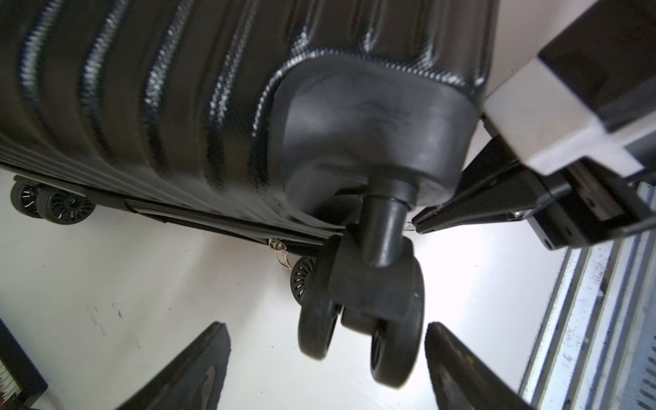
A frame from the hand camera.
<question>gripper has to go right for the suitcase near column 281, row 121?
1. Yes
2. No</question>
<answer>2</answer>
